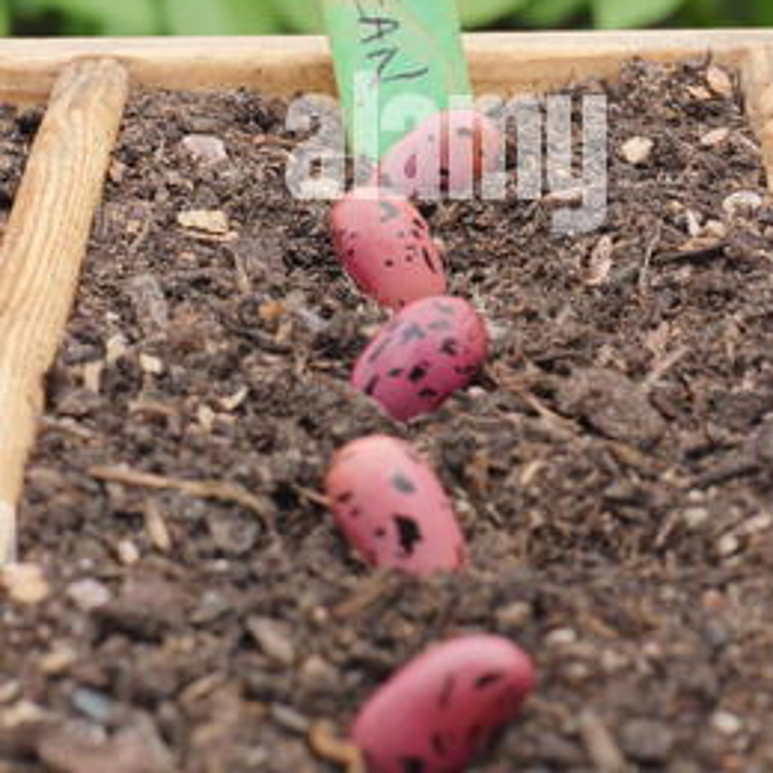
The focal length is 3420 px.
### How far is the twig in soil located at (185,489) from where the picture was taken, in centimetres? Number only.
44.8

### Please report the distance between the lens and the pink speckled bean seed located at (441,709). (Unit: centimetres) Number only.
40.2

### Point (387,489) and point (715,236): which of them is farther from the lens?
point (715,236)

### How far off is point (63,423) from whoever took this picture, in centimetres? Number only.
46.1

